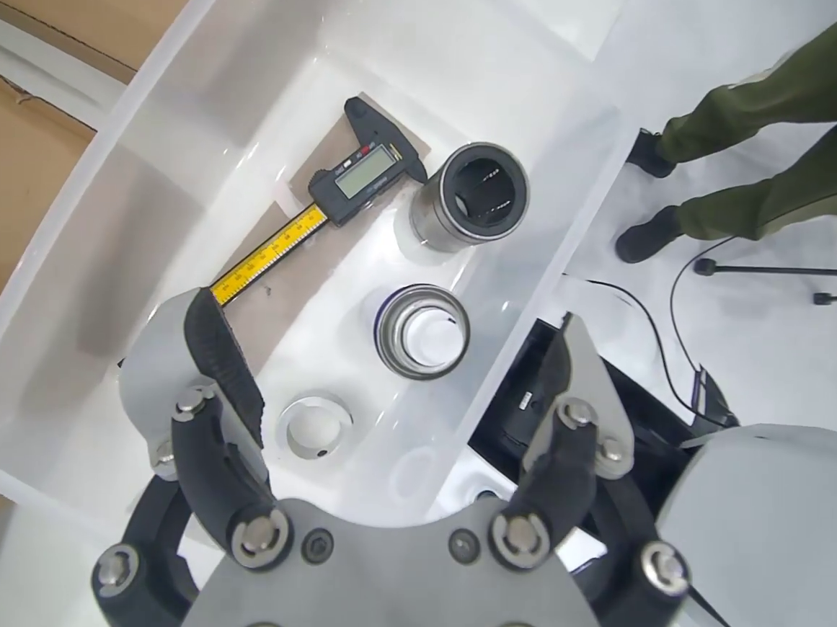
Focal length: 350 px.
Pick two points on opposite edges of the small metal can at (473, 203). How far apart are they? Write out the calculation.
Actual span ~ 4.9 cm
Endpoints: (438, 171), (506, 234)
Span in pixels = sqrt((506 - 438)**2 + (234 - 171)**2) = 93 px
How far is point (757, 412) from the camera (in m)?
1.172
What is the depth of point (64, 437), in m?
0.207
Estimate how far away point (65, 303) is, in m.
0.147
